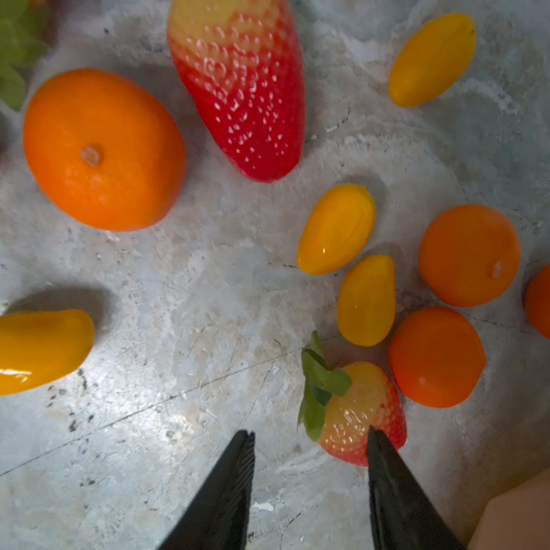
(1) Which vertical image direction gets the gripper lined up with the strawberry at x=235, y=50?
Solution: Up
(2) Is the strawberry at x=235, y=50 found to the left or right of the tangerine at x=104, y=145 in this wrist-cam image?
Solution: Right
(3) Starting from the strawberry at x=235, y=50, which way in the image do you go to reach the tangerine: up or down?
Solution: Down
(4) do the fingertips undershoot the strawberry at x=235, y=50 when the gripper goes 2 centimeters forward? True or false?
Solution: True
